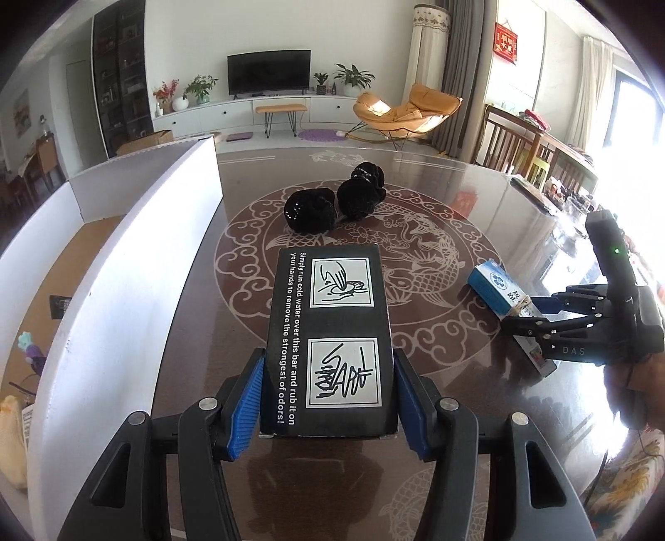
The physical width of the black box comes out to 5.0cm.
Along the camera's viewing axis, the white-walled cardboard bin is 14.4cm out.
Relative to the camera, the black box sits at a depth of 10.0cm.
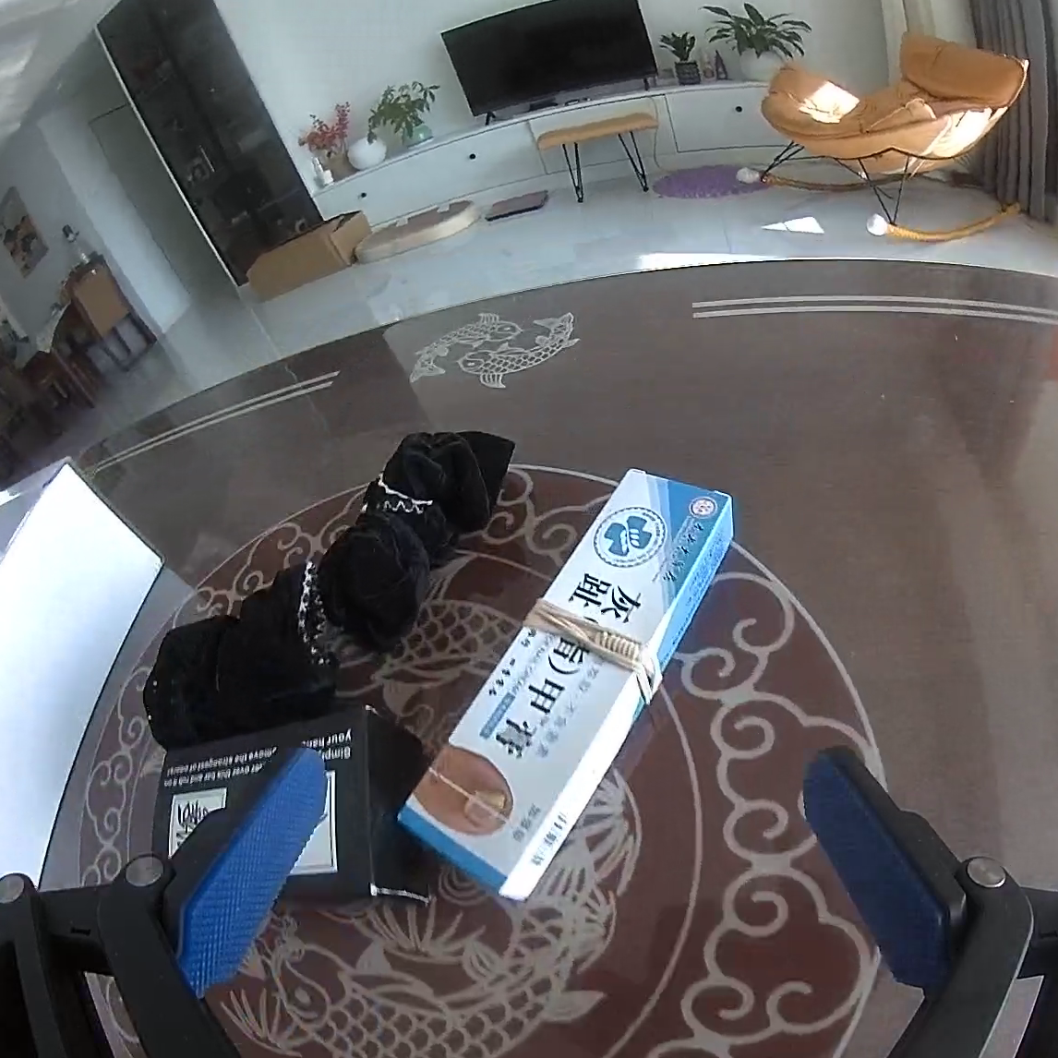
The physical width of the blue-and-white box located at 581,680 comes out to 4.3cm.
Along the camera's viewing axis, the blue-and-white box located at 581,680 is 15.7cm out.
Relative to the camera, the black box located at 371,812 sits at a depth of 14.0cm.
